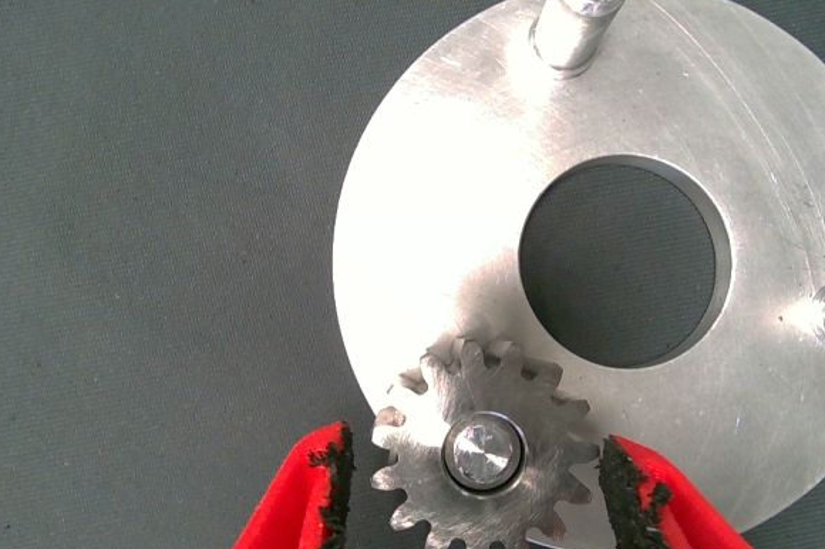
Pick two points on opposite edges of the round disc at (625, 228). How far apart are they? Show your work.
Actual size ≈ 11.3 cm
Edge pixels: (362, 142), (817, 291)
Size in pixels = sqrt((817 - 362)^2 + (291 - 142)^2) = 479 px
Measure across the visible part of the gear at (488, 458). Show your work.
Actual size ≈ 3.7 cm
Edge pixels: (398, 383), (561, 518)
Size in pixels = sqrt((561 - 398)^2 + (518 - 383)^2) = 212 px
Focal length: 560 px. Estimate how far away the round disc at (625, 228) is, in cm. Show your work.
Distance from the camera = focal length * actual size / size in pixels = 560 * 11.3 / 479 = 13.2 cm
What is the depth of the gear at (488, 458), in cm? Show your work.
Distance from the camera = focal length * actual size / size in pixels = 560 * 3.7 / 212 = 9.8 cm
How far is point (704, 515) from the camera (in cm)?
7.3
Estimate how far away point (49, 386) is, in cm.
13.3
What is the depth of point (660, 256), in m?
0.137
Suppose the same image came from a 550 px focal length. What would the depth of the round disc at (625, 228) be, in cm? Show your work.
Distance from the camera = focal length * actual size / size in pixels = 550 * 11.3 / 479 = 13.0 cm
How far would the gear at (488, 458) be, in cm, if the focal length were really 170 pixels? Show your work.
Distance from the camera = focal length * actual size / size in pixels = 170 * 3.7 / 212 = 3.0 cm
